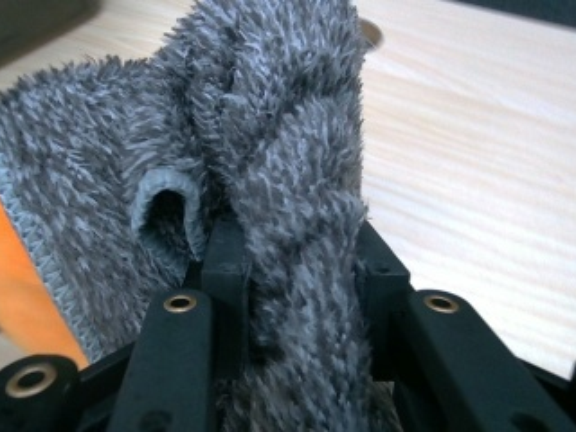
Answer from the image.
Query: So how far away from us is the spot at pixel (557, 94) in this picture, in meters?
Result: Roughly 0.306 meters from the viewpoint.
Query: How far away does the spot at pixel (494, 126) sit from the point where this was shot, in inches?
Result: I'd say 11.1 inches.
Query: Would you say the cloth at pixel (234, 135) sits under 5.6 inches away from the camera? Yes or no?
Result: yes
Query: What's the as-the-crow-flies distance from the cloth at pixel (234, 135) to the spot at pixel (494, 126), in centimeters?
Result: Roughly 25.4 centimeters.
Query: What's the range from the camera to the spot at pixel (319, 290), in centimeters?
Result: 7.5 centimeters or so.
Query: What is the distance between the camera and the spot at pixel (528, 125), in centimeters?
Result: It's 28.6 centimeters away.
